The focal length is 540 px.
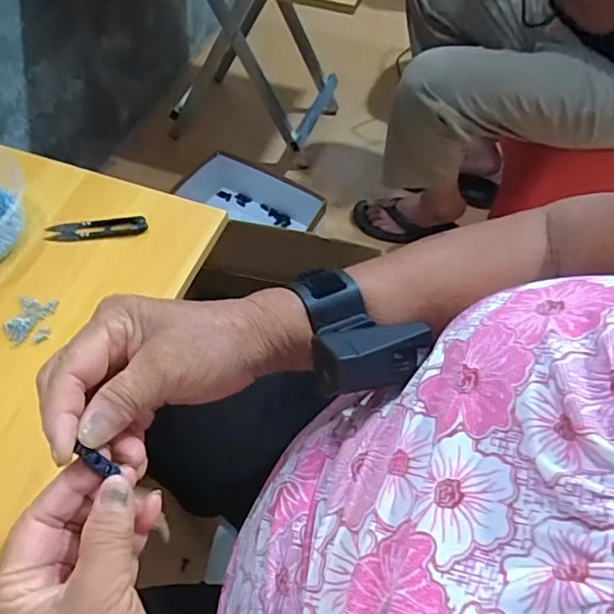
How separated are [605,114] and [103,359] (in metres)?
0.89

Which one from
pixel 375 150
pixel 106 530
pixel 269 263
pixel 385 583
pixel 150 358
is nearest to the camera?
pixel 385 583

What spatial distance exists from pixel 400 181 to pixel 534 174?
40.9cm

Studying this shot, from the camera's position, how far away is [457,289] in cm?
33.2

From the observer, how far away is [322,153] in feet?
4.39

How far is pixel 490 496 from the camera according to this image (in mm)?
208

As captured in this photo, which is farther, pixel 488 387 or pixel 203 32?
pixel 203 32

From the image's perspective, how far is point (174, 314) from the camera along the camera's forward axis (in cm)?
28.2

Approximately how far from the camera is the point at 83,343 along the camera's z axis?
10.44 inches

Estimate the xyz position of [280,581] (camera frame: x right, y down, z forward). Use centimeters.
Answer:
(-1.4, 14.4, 27.7)

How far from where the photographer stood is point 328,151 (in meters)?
1.34

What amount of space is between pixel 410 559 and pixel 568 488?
62mm

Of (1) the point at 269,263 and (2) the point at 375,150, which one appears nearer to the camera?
(1) the point at 269,263

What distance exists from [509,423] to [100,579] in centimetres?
18.1

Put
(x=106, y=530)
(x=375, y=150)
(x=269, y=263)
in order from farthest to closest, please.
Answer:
1. (x=375, y=150)
2. (x=269, y=263)
3. (x=106, y=530)

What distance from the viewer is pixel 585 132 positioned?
890 millimetres

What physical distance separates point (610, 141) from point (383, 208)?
0.44 meters

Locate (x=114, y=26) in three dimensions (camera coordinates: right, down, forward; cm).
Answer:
(-41.5, -60.3, 116.5)

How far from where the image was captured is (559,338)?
22.1cm

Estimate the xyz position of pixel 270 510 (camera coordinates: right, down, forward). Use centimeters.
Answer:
(-2.2, 11.8, 31.0)

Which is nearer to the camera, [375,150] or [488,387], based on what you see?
[488,387]

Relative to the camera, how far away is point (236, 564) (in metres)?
0.35

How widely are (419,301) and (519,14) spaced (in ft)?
2.89
